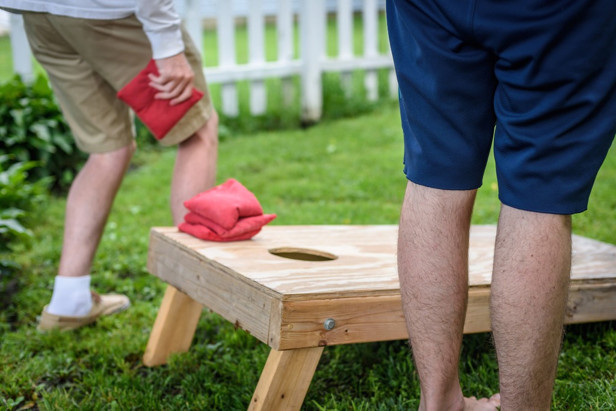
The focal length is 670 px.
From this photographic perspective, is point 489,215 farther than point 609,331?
Yes

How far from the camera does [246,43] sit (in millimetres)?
14039

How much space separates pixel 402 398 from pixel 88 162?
57.0 inches

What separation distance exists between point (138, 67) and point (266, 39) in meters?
12.3

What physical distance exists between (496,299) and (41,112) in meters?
3.86

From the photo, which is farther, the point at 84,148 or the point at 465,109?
the point at 84,148

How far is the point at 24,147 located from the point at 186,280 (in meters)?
2.68

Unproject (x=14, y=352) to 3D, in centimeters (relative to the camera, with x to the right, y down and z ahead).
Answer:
(-99, 49, 226)

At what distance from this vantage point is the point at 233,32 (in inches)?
246

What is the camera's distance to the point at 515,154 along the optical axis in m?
1.25

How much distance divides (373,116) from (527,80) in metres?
5.33

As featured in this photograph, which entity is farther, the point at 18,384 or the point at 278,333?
the point at 18,384

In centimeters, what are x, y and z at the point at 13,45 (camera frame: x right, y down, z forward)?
(-211, -115, 482)

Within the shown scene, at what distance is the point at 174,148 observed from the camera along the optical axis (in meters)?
5.71

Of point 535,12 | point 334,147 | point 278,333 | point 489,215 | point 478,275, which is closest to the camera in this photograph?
point 535,12

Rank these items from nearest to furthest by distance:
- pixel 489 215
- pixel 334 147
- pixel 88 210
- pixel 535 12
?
pixel 535 12 < pixel 88 210 < pixel 489 215 < pixel 334 147

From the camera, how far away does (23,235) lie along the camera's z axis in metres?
2.99

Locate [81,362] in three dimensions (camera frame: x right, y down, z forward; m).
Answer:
(-0.75, 0.52, 2.24)

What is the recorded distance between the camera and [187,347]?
2305 mm

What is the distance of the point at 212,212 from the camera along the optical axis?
84.7 inches

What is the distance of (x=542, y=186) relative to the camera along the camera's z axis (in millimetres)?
1227

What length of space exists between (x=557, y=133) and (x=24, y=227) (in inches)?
126

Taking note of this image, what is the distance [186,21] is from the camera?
601 cm
